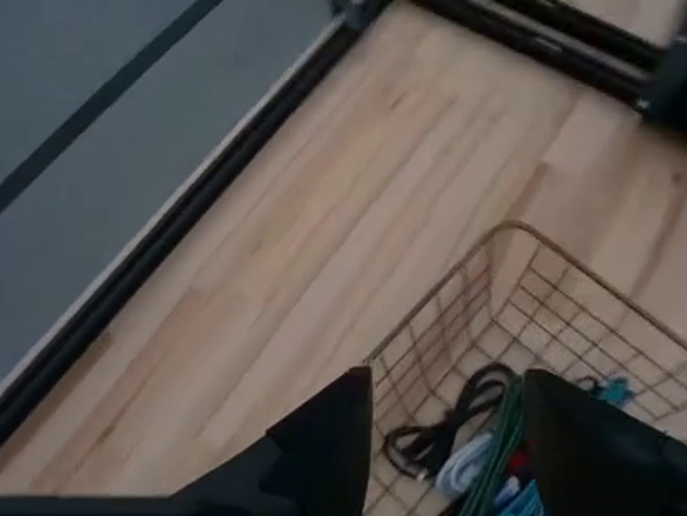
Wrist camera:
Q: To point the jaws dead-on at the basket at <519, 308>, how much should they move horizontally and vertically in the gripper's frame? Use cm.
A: Move the gripper 9.3 cm to the right and 11.7 cm down.
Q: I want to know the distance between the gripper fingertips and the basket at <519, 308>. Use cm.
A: I estimate 39.7 cm.
